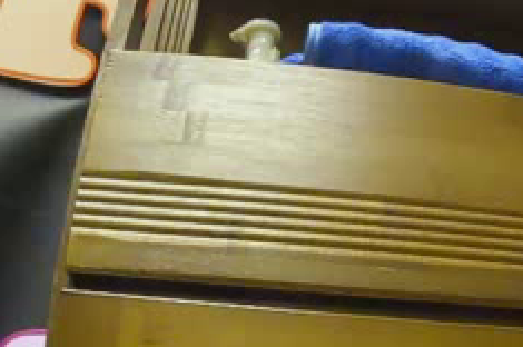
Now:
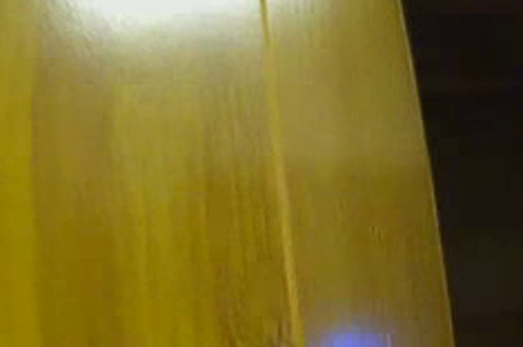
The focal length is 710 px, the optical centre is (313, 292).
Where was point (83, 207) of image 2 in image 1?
out of view
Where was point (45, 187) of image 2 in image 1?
out of view
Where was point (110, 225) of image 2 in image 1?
out of view
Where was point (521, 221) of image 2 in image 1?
out of view
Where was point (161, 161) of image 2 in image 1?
out of view
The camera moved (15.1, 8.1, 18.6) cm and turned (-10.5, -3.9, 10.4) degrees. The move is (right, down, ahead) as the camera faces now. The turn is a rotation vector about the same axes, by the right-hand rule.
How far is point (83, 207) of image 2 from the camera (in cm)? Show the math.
Same point in image 1: out of view, so can't triangulate
Depth by eye ≈ 14.2 cm
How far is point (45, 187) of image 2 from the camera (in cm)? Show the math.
Same point in image 1: out of view, so can't triangulate
Depth by eye ≈ 14.2 cm
